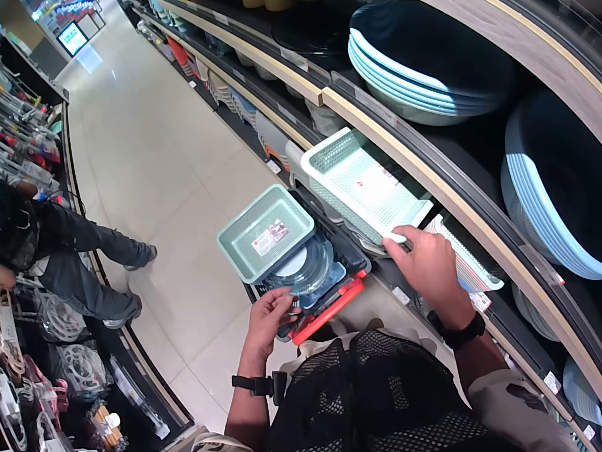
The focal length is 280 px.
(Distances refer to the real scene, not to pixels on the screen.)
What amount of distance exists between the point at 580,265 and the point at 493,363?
20.2 cm

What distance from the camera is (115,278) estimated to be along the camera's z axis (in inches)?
66.56

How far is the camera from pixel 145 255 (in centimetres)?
162.1

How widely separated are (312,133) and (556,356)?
3.498ft

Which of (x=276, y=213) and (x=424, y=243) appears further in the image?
(x=276, y=213)

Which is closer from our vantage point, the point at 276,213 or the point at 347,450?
the point at 347,450

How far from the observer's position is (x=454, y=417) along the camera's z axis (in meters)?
0.226

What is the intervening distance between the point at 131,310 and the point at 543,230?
1939mm

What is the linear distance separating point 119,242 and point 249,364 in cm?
134.5

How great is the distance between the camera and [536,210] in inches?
9.57

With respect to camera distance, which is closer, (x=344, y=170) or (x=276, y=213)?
(x=344, y=170)

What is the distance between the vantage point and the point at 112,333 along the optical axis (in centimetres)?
137.0

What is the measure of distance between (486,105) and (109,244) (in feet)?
5.796

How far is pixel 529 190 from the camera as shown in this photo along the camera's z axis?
0.250 meters

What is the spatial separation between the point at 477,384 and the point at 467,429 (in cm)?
11.7

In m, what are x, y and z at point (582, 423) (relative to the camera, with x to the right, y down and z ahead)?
(0.963, 0.708, 0.403)

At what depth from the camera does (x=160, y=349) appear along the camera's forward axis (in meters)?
1.520

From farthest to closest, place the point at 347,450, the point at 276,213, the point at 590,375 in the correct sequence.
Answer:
the point at 276,213 > the point at 590,375 > the point at 347,450

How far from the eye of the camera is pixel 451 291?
1.114 feet

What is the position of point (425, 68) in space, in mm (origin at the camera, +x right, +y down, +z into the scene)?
(213, -297, 421)

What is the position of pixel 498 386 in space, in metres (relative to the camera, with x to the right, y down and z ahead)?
(0.245, 0.207, 0.249)

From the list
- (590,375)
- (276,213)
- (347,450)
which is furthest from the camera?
(276,213)

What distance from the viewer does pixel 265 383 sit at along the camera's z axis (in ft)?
1.556
